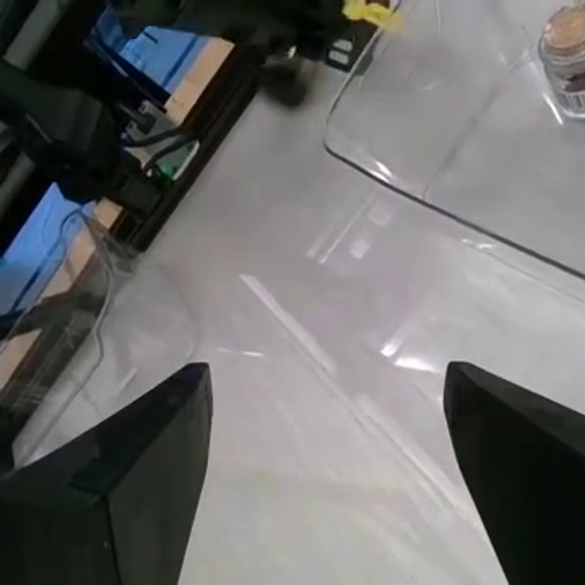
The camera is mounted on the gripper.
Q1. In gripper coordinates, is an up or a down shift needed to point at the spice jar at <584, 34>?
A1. up

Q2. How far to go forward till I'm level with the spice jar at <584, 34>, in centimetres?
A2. 21.0

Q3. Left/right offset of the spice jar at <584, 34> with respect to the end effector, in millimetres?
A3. right 146

